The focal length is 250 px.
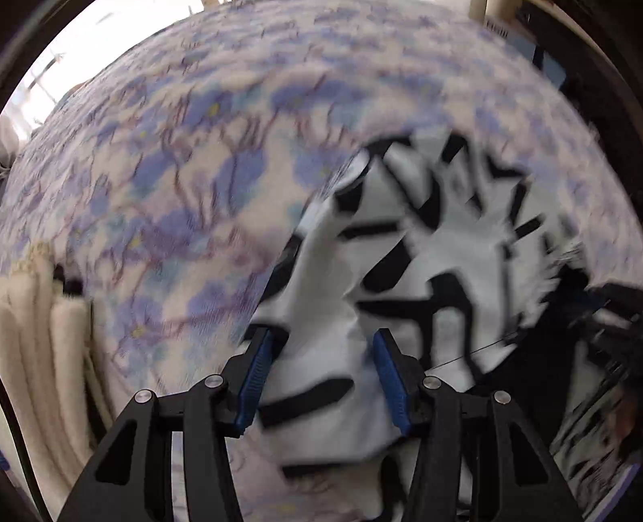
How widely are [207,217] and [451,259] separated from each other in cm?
14.0

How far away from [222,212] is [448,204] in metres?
0.131

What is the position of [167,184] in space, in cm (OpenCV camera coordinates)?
(-10.6, -5.5, 14.2)

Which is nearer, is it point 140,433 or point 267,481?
point 140,433

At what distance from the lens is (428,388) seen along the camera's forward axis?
2.61 inches

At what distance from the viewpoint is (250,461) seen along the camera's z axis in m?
0.096

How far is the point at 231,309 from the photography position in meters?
0.118

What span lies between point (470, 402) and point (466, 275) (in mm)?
75

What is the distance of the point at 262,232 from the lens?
130mm

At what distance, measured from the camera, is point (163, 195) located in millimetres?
139

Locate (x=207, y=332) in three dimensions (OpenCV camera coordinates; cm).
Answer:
(-5.9, 3.6, 11.5)

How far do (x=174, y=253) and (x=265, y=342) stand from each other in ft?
0.254

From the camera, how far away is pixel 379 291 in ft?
0.388

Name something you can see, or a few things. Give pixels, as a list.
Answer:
- cream fluffy blanket (35, 342)
- blue flower sheet (180, 181)

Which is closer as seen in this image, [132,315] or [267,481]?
[267,481]

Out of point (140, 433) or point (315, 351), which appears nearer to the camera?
point (140, 433)

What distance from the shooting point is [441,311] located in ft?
0.379

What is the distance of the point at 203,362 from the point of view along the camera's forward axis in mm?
111
